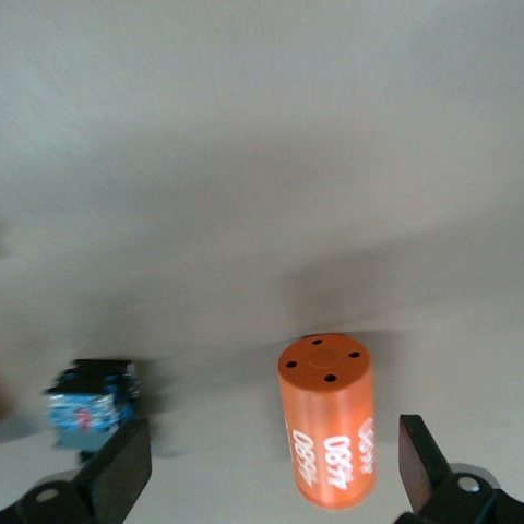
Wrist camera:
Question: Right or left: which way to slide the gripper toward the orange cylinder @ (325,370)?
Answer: Right

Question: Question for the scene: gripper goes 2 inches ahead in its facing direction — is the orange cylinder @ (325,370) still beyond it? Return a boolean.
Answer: False

